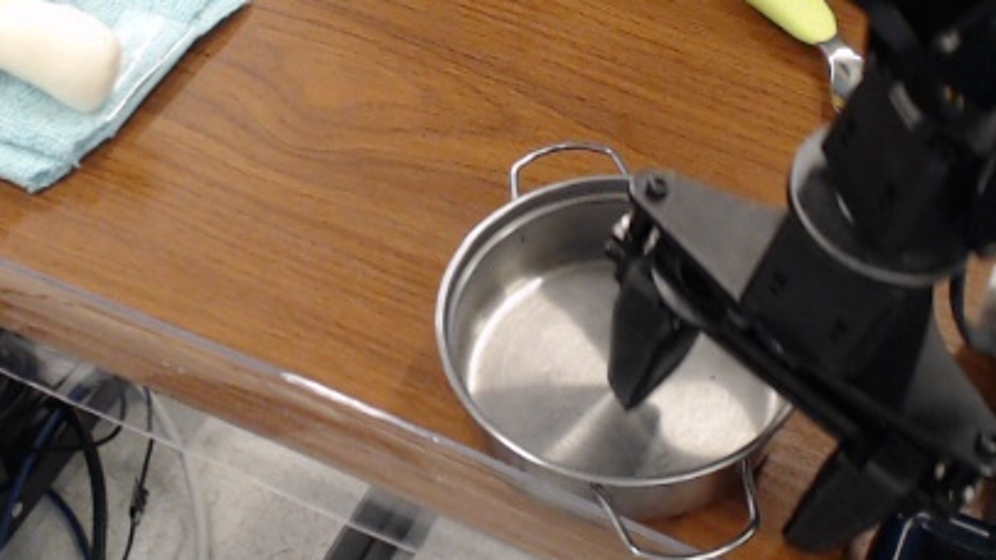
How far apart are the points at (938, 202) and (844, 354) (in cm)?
5.6
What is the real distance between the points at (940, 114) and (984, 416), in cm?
9.0
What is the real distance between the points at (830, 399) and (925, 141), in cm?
9.7
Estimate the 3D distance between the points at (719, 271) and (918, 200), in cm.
7.2
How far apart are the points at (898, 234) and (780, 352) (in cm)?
5.6
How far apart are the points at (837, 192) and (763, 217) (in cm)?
5.2
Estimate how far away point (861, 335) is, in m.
0.311
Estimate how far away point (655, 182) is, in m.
0.349
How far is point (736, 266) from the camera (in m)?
0.338
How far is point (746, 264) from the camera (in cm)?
33.9
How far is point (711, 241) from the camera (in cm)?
34.1
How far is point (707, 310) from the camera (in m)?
0.354
